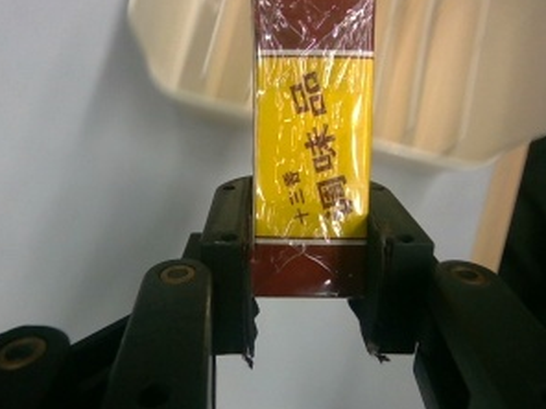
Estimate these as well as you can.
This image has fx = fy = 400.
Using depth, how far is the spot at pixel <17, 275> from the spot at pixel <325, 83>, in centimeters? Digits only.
26.9
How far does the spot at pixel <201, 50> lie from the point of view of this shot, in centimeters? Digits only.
27.0
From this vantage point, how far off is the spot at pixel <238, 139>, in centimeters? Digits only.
29.0
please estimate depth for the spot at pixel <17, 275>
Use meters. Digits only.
0.268
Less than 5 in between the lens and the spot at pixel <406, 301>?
yes
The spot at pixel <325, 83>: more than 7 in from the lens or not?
no
